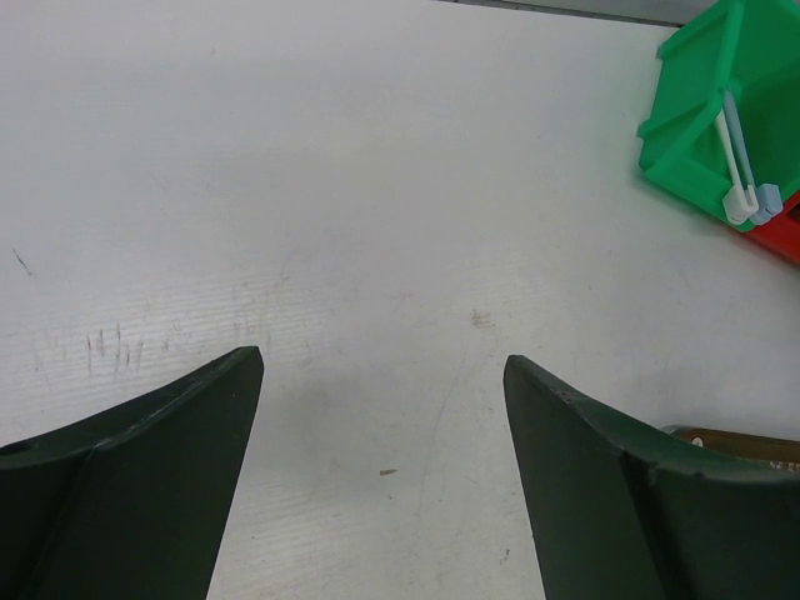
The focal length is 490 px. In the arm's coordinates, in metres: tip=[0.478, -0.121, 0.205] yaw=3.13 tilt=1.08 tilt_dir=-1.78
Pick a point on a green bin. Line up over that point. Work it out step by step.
Green bin: pixel (726, 55)
Spot straight below the gripper: (295, 373)
Error right in the picture ≈ 0.308 m
Error up in the picture ≈ 0.249 m
Picture right, in the arm's axes = (cos(yaw), sin(yaw)) = (cos(3.13), sin(3.13)) = (-1.000, 0.012)
Picture up, in the arm's axes = (-sin(yaw), cos(yaw)) = (-0.012, -1.000)
Move = error right · picture right + error up · picture up = 0.308 · (-1.000, 0.012) + 0.249 · (-0.012, -1.000) = (-0.311, -0.245) m
Goal = tip + move = (0.478, -0.121) + (-0.311, -0.245) = (0.167, -0.366) m
Distance to move = √((-0.311)² + (-0.245)²) = 0.396 m
Already lined up (within 0.02 m)? 0.396 ≥ 0.02, so no
